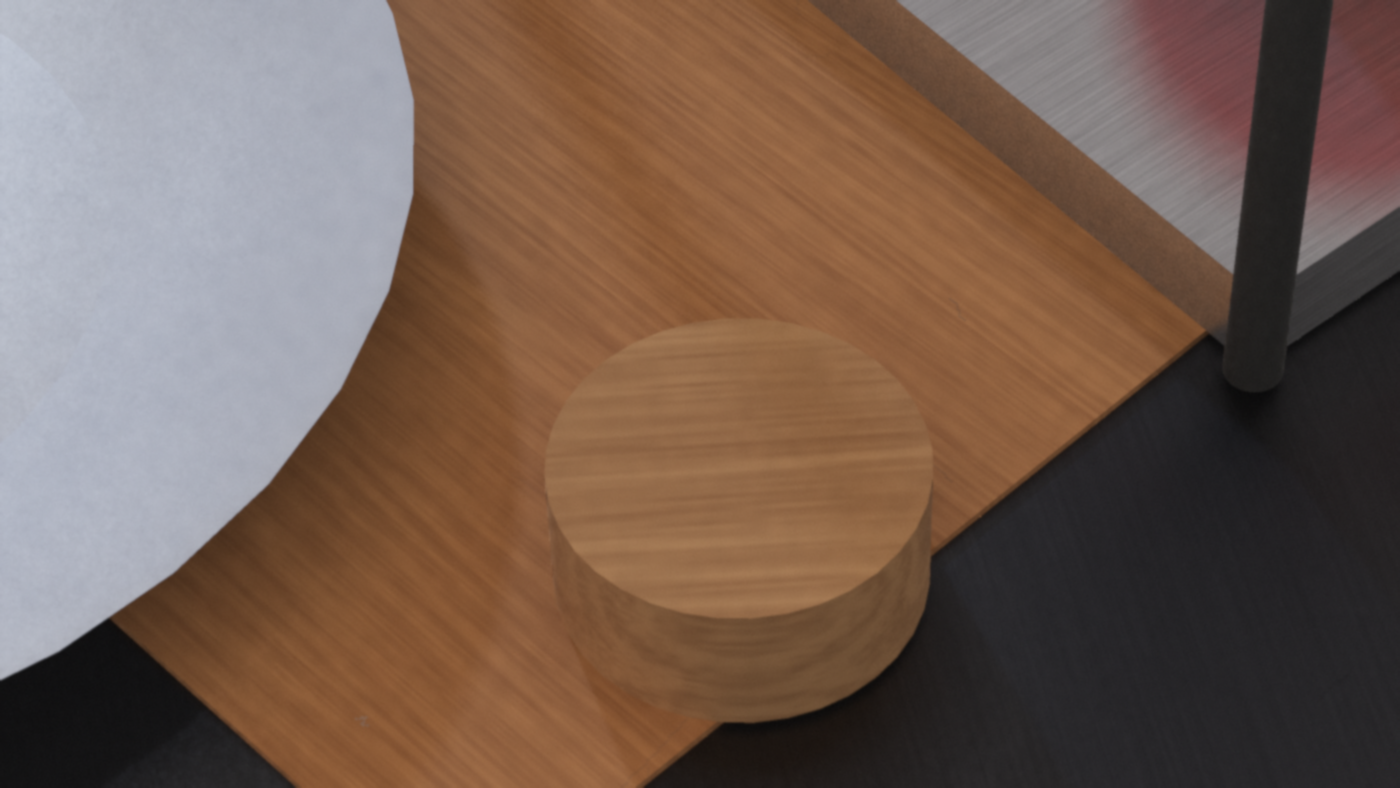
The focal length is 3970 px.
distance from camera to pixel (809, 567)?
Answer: approximately 49.1 cm
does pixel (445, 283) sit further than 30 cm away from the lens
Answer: yes
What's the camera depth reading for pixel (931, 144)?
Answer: approximately 56.8 cm
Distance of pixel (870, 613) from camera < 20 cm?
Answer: no
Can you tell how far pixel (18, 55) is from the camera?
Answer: approximately 57.9 cm
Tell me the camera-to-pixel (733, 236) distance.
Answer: approximately 55.8 cm
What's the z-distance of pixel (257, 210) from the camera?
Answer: approximately 54.6 cm
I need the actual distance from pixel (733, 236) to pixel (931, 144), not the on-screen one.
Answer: approximately 3.3 cm
